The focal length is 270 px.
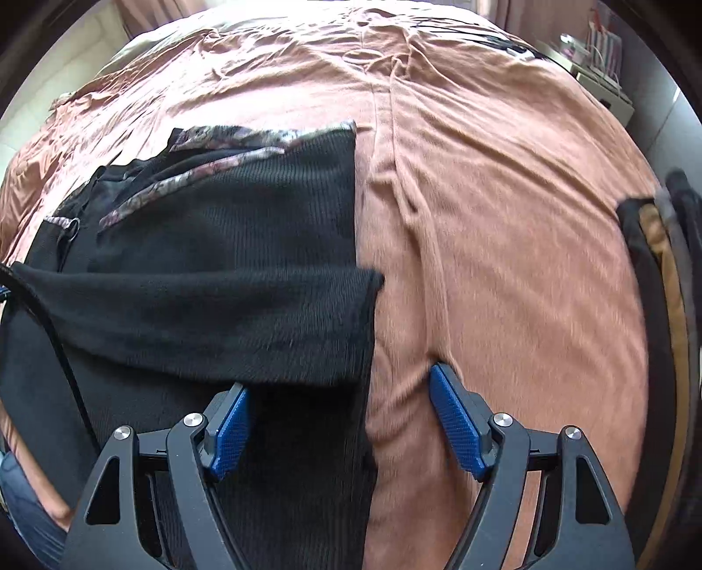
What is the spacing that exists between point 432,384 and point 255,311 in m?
0.082

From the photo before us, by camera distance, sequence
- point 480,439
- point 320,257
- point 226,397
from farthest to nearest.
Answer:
point 320,257 → point 226,397 → point 480,439

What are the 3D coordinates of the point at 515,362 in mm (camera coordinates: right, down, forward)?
(75, 30, 104)

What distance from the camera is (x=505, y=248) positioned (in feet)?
0.394

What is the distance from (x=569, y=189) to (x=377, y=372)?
162mm

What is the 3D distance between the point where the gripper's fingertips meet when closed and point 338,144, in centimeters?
13.6

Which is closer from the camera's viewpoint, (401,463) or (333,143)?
(401,463)

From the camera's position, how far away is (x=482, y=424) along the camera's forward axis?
71 mm

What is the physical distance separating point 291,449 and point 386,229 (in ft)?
0.375

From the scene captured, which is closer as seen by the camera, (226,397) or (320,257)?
(226,397)

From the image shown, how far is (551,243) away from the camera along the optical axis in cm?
11.6

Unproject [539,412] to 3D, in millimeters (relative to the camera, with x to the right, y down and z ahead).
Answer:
(87, 52, 93)

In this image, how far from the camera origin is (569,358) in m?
0.096

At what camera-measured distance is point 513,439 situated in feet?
0.198

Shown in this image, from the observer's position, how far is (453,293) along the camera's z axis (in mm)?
120

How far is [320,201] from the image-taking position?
0.452ft

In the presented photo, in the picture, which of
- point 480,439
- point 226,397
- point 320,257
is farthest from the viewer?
point 320,257

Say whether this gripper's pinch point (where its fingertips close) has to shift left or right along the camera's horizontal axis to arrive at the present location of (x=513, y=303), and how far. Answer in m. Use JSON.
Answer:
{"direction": "right", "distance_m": 0.076}

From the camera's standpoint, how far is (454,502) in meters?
0.089

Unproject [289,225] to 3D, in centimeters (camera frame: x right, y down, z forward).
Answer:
(-2.9, -3.6, 13.3)

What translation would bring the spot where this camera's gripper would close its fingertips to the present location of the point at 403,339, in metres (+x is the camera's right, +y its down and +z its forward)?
(0.024, -0.018, -0.011)

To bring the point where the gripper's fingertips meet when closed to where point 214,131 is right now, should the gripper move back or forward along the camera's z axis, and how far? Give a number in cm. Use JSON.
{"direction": "forward", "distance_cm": 3.6}

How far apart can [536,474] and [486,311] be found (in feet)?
0.286

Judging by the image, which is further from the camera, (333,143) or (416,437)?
(333,143)

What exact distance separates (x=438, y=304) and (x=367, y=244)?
0.150 feet

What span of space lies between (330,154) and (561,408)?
18.8 cm

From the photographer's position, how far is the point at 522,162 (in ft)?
0.431
